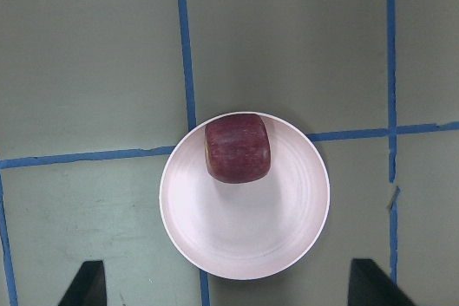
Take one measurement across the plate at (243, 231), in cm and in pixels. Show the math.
Physical span ≈ 19.8 cm
Edge pixels: (159, 195), (329, 195)
Span in the image = 329 − 159 = 170 px
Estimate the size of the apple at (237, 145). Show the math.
Physical span ≈ 7.2 cm
Edge pixels: (236, 114), (239, 183)
Span in the image = √((239 − 236)² + (183 − 114)²) = 69 px
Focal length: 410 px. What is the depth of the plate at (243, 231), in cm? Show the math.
Depth = focal length × physical span ÷ span in the image = 410 × 19.8 ÷ 170 = 47.8 cm
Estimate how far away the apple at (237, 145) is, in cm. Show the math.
Depth = focal length × physical span ÷ span in the image = 410 × 7.2 ÷ 69 = 42.8 cm
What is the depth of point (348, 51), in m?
0.48
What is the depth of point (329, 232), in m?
0.51
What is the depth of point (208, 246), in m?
0.50
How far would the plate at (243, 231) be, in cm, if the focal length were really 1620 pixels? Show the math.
Depth = focal length × physical span ÷ span in the image = 1620 × 19.8 ÷ 170 = 188.7 cm
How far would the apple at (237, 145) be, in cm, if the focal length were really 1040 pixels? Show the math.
Depth = focal length × physical span ÷ span in the image = 1040 × 7.2 ÷ 69 = 108.5 cm
